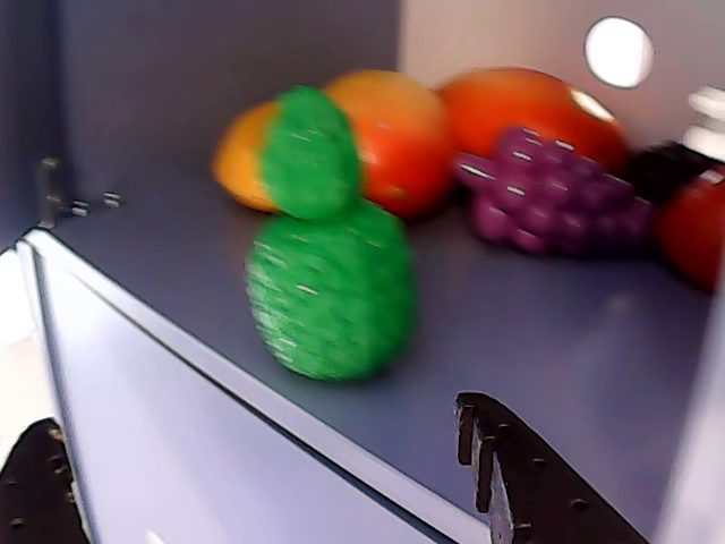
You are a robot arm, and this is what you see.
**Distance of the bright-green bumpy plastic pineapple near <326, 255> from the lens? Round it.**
18 centimetres.

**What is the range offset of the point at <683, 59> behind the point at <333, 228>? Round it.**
12 centimetres.

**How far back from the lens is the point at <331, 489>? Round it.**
20 centimetres.

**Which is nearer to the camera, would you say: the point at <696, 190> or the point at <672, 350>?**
The point at <672, 350>.

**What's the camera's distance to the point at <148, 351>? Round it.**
26 centimetres.

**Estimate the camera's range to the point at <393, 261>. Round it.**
19 centimetres.

